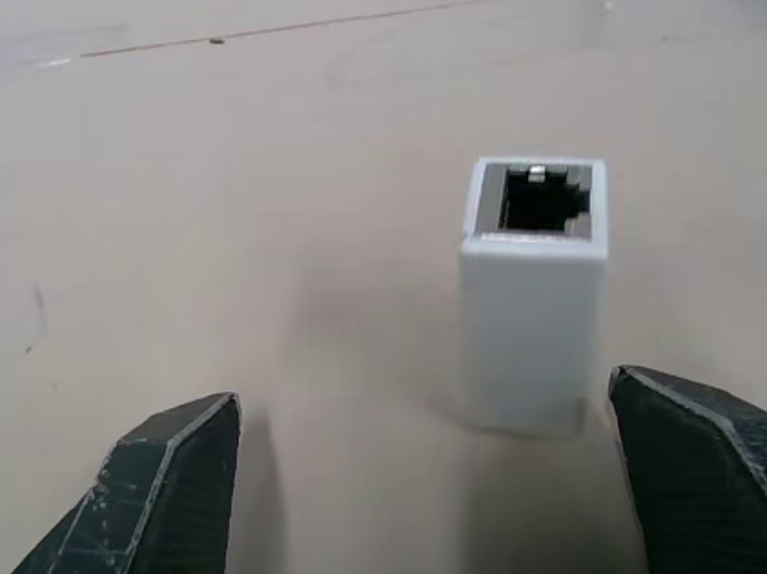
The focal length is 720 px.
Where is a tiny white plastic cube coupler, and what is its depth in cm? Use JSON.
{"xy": [534, 250], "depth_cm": 8.6}
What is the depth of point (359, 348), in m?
0.119
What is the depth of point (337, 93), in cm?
17.6
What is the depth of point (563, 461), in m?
0.103
